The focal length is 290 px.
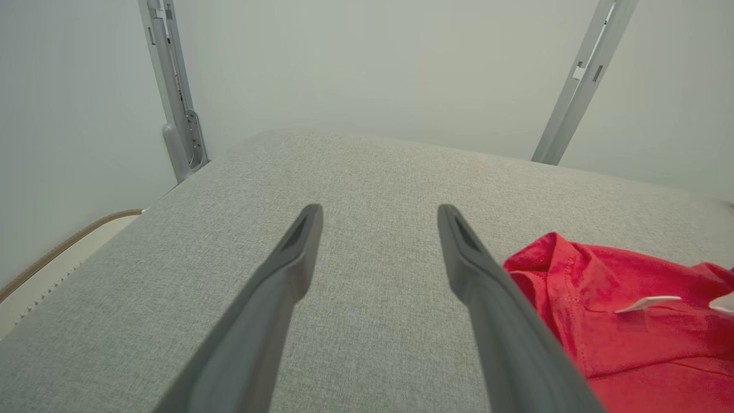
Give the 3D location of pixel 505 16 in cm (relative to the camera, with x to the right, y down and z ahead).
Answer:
(29.3, -40.1, 59.0)

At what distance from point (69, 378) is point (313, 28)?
0.712 m

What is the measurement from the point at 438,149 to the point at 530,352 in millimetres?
426

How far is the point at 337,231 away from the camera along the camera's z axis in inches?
10.76

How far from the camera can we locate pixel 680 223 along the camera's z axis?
342mm

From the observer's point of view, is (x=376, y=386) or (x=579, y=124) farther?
(x=579, y=124)

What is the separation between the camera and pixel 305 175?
13.78 inches

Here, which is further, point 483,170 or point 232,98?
point 232,98

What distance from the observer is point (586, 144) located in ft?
2.338

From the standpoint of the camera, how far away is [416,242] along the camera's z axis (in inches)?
10.58

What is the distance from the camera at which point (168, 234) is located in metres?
0.263

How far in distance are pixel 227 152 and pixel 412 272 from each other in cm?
33.2

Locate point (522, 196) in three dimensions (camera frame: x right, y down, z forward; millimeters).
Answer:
(188, -13, 350)

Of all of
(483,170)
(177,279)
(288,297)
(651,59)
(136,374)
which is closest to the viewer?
(288,297)

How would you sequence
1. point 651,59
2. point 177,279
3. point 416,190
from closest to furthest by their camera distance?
1. point 177,279
2. point 416,190
3. point 651,59

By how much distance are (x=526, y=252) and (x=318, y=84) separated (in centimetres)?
64.6

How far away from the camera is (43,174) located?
430mm

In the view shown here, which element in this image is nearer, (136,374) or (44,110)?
(136,374)

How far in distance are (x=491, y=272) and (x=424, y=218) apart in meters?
0.225

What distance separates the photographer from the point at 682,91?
60.8 cm

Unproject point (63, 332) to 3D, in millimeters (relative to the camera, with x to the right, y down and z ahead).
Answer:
(-208, 86, 188)

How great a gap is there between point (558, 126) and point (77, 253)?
104.8 centimetres

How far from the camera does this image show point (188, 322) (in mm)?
198
